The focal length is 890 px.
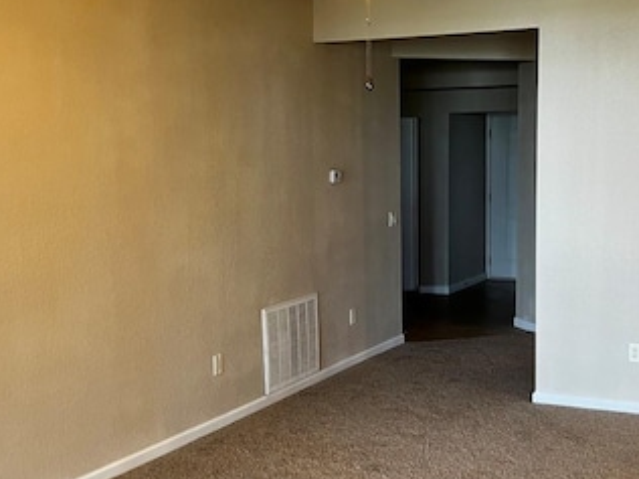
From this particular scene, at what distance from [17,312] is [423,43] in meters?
3.75

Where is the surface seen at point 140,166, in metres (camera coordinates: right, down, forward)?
(-0.86, -0.35, 4.43)

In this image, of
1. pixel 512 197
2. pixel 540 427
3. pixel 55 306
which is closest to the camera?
pixel 55 306

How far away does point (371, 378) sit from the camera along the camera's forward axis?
594 cm

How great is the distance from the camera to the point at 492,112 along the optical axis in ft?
30.5

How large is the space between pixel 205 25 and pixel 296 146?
3.59 ft

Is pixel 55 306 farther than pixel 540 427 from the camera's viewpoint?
No

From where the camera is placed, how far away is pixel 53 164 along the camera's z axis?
3.95m

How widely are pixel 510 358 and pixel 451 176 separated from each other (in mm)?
3391

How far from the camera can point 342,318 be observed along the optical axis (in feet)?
20.4

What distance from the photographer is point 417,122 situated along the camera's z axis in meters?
9.30

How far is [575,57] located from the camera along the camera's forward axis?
5.02 metres

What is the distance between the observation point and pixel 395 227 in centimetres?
688

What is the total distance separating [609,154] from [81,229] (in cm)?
288

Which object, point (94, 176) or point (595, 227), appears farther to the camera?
point (595, 227)

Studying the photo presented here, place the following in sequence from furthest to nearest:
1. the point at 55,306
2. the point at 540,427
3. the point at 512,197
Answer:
1. the point at 512,197
2. the point at 540,427
3. the point at 55,306

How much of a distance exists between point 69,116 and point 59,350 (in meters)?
1.03

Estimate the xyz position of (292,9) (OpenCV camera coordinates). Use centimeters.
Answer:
(-16, -143, 560)

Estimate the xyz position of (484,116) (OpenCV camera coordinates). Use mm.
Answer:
(1939, -1446, 10373)

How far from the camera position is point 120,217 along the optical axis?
4307 mm

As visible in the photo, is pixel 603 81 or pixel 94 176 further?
pixel 603 81

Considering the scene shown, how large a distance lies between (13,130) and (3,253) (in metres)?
0.50

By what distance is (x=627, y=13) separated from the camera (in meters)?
4.85
